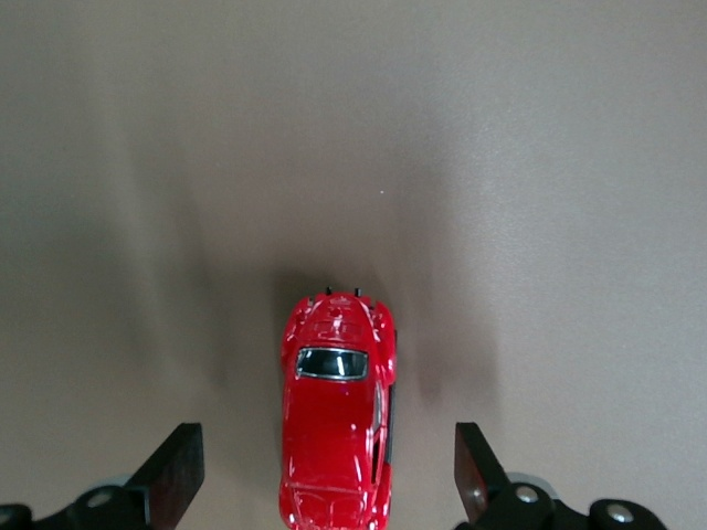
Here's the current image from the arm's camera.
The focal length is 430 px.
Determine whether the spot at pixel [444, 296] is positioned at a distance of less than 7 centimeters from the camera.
No
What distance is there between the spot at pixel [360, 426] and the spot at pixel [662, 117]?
14.1 centimeters
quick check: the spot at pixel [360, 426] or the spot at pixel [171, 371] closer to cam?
The spot at pixel [360, 426]
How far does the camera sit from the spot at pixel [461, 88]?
14.3 centimeters
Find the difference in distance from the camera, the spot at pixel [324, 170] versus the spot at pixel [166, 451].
2.5 centimeters
